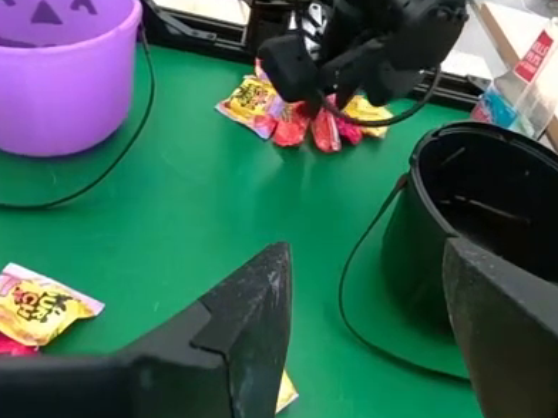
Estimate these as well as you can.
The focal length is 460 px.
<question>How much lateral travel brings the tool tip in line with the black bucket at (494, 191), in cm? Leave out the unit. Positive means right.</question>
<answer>16.2</answer>
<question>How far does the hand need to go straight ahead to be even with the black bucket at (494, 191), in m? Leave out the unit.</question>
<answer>0.336</answer>
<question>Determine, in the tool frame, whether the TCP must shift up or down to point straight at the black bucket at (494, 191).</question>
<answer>down</answer>
